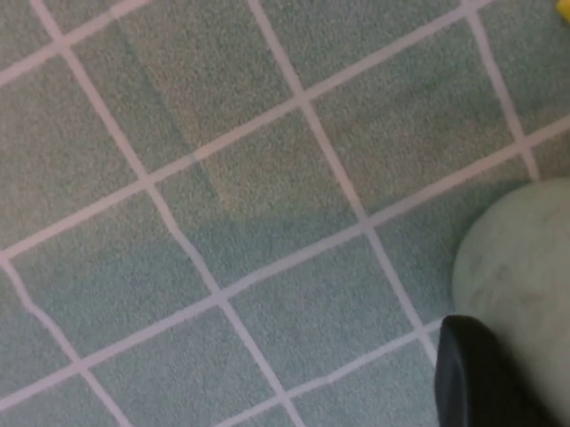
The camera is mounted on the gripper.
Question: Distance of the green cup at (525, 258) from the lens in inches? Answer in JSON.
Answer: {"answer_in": 4.7}

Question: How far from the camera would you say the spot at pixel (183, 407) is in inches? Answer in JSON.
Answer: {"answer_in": 6.9}

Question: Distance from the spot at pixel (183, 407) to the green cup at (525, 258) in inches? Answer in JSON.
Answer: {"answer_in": 4.5}

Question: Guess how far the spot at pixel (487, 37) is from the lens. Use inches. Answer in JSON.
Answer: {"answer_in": 5.9}

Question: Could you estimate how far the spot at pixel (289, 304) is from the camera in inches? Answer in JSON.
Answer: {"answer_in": 6.6}

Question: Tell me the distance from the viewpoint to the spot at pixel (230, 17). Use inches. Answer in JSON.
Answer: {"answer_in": 5.7}

